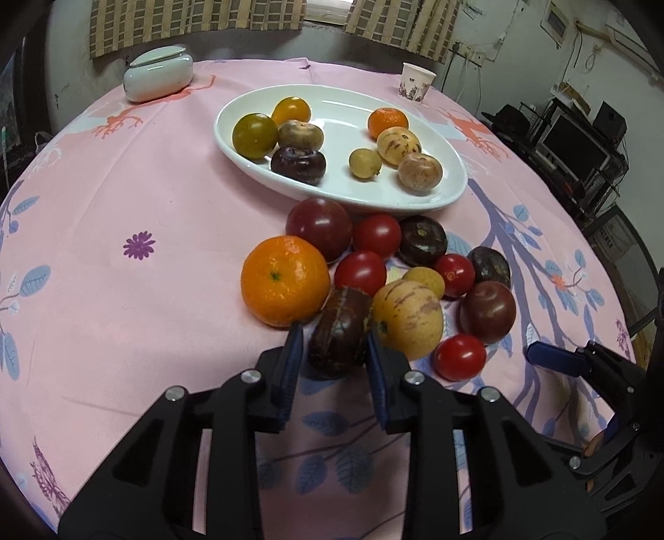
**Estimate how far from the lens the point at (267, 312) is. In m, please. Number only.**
0.111

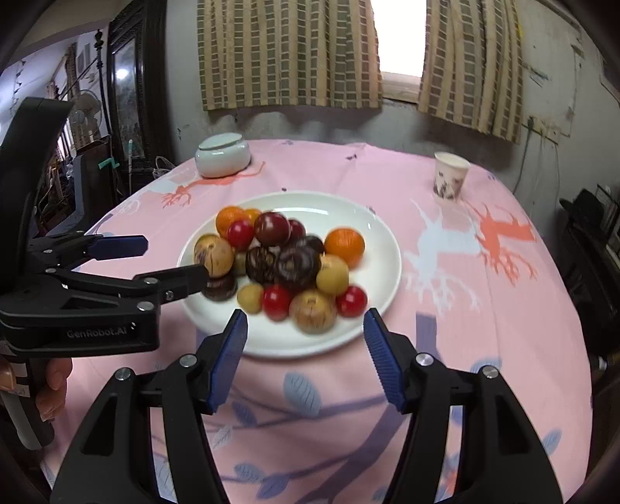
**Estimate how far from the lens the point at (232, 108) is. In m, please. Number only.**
0.978

